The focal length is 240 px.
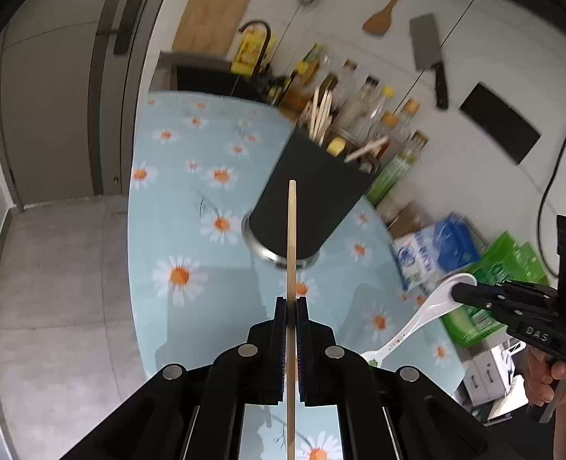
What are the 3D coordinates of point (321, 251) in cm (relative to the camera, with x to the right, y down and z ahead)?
(5.7, 3.2, 35.9)

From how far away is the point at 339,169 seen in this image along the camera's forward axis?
211 millimetres

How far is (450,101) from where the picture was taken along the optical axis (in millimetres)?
371

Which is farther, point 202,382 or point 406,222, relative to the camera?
point 406,222

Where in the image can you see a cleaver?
(431, 58)

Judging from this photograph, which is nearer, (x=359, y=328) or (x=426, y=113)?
(x=359, y=328)

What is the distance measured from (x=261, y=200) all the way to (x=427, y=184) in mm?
384

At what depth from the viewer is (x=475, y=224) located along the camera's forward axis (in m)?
0.365

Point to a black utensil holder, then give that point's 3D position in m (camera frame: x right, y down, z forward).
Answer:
(311, 202), at (0.029, -0.028, 0.241)

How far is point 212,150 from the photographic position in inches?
16.71

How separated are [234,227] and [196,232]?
2.13 inches

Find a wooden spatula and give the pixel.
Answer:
(380,16)

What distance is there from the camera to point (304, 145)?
0.216 meters

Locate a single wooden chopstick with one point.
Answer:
(291,225)

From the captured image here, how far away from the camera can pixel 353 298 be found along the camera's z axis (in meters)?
0.322

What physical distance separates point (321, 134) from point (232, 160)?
0.680 ft

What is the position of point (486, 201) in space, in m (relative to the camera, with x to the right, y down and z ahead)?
(0.391, -0.063, 0.340)

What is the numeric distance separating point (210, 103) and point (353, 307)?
605mm

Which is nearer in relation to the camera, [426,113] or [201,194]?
[201,194]

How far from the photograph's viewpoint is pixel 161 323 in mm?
202

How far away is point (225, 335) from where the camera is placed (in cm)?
22.2
